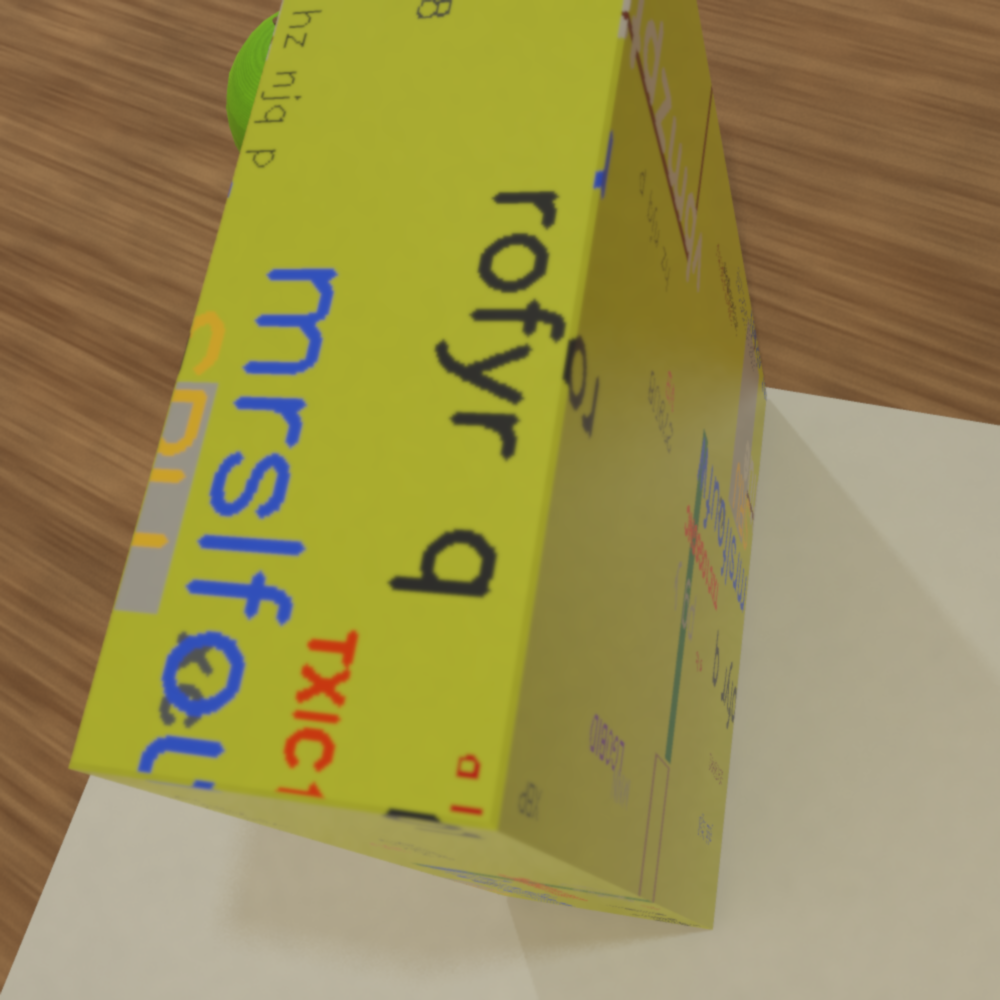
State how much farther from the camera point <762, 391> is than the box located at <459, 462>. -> Around 8.1in.
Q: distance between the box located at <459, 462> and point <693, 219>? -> Around 4.0in.
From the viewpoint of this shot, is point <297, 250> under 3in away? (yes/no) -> No.
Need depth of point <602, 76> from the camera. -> Around 6.8in.
